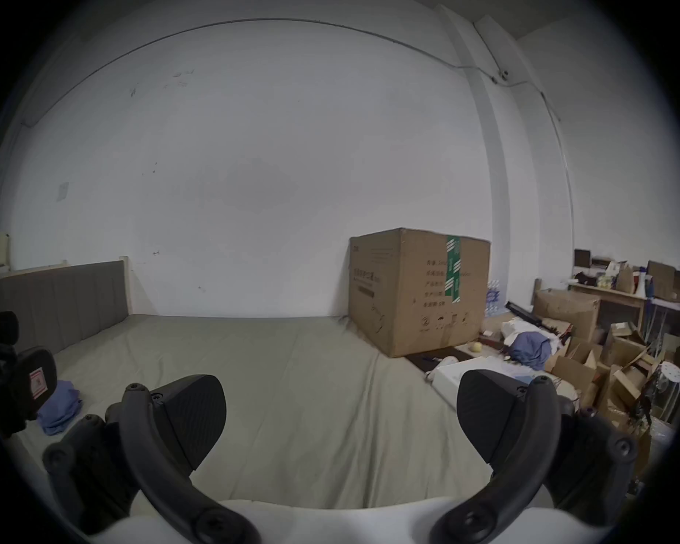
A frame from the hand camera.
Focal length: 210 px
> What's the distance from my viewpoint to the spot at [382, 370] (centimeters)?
That's 65.4 centimeters.
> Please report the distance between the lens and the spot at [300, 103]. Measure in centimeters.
Its depth is about 112.6 centimeters.
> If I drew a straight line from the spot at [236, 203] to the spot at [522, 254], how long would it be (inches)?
I'd say 96.3 inches.
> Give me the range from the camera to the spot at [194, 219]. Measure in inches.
Around 41.1 inches.
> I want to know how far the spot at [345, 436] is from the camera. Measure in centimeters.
Close to 35.9 centimeters.
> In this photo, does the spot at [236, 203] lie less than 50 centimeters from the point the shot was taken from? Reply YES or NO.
NO
